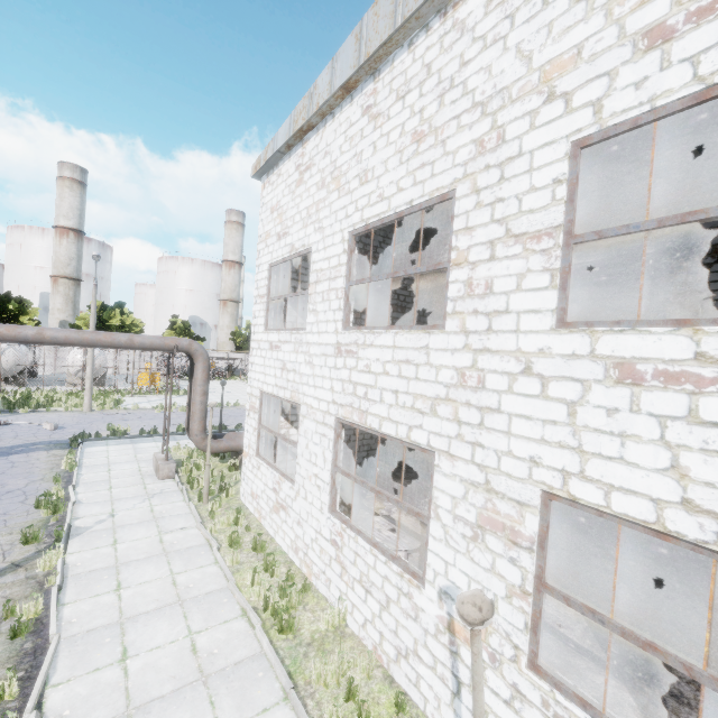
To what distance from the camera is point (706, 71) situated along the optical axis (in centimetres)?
318

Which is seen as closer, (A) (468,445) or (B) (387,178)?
(A) (468,445)

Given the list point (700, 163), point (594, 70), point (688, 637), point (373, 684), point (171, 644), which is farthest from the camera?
point (700, 163)

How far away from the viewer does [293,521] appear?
9.10 m

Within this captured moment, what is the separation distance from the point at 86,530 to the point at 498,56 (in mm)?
13619

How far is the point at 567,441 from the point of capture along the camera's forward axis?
396 cm

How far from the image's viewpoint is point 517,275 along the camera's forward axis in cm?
452

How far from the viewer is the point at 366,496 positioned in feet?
40.5

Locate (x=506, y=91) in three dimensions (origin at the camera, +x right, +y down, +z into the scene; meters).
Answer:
(1.96, -3.56, 4.78)

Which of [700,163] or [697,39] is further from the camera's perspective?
[700,163]

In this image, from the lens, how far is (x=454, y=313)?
17.4ft

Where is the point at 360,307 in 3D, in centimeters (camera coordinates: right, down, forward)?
(7, -207, 1456)

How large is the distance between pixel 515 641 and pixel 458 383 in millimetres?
3194

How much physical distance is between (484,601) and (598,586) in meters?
7.44

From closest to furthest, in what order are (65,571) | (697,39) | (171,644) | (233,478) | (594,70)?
(697,39) → (594,70) → (171,644) → (65,571) → (233,478)

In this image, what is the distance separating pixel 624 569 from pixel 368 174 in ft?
36.8

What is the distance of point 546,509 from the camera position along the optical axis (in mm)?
4133

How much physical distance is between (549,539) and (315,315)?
6389mm

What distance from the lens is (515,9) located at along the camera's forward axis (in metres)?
4.73

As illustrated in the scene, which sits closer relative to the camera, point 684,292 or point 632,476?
point 632,476

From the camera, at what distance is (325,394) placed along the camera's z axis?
8125 mm

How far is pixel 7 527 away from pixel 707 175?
21370 mm

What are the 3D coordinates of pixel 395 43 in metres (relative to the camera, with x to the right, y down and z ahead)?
(0.67, -5.77, 6.55)
